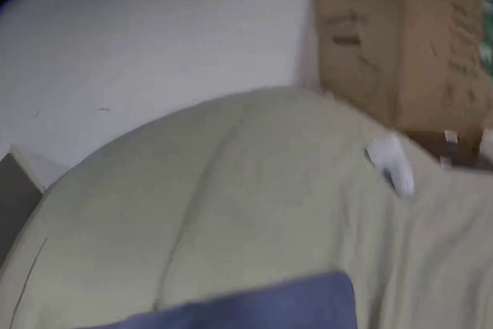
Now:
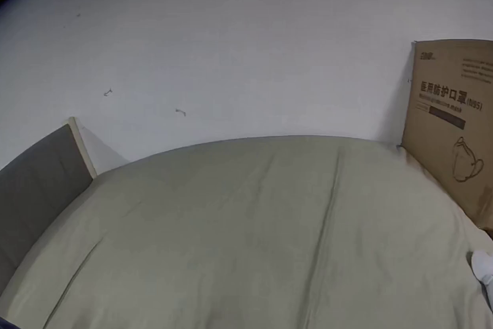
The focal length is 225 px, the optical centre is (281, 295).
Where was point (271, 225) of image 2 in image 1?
[168, 174]
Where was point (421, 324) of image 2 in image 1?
[294, 211]
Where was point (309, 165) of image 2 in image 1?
[215, 119]
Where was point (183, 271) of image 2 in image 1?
[100, 230]
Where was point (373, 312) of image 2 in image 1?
[242, 211]
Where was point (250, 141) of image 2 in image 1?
[170, 116]
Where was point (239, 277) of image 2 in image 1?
[137, 219]
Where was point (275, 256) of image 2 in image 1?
[165, 195]
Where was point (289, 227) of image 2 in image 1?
[182, 170]
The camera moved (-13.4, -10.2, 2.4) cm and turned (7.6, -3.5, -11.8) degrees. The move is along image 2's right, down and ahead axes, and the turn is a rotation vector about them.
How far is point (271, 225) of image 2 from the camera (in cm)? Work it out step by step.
In image 1: (168, 174)
Lens distortion: too large to triangulate
Depth by eye ≈ 38.6 cm
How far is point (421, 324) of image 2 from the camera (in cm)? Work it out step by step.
In image 1: (294, 211)
Lens distortion: too large to triangulate
Depth by eye ≈ 26.1 cm
